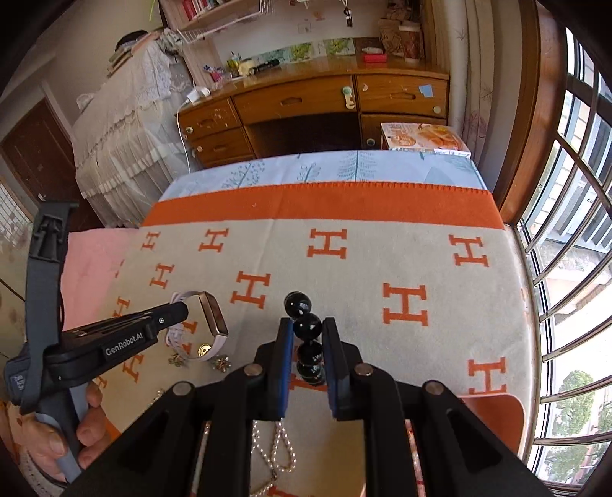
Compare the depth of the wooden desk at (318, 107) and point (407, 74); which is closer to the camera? The closer one is point (407, 74).
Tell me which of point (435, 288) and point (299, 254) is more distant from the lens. The farther one is point (299, 254).
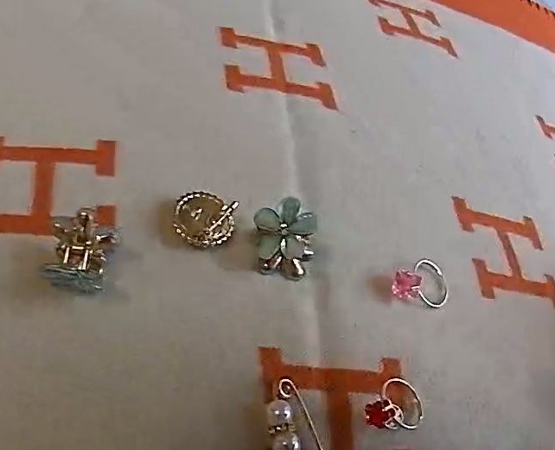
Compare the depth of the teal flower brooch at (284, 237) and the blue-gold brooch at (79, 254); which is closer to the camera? The closer one is the blue-gold brooch.
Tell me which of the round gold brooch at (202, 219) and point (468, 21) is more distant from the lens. The farther one is point (468, 21).
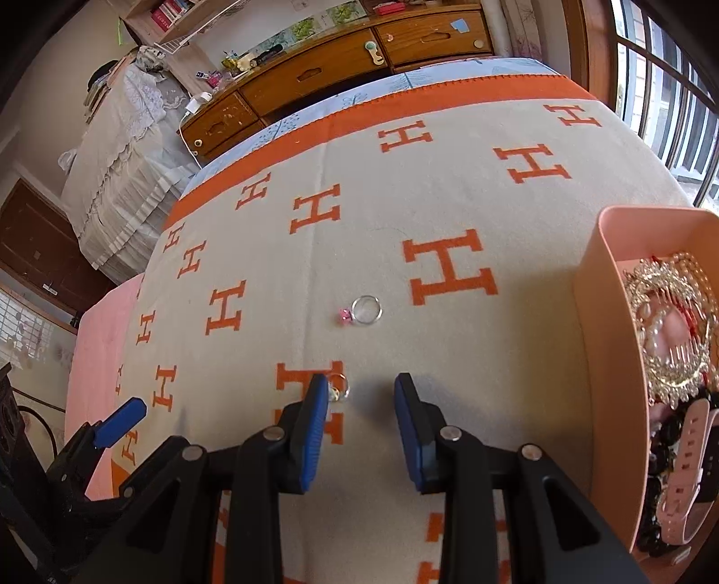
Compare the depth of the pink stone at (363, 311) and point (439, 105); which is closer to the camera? The closer one is the pink stone at (363, 311).
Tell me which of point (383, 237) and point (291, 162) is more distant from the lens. The farther one is point (291, 162).
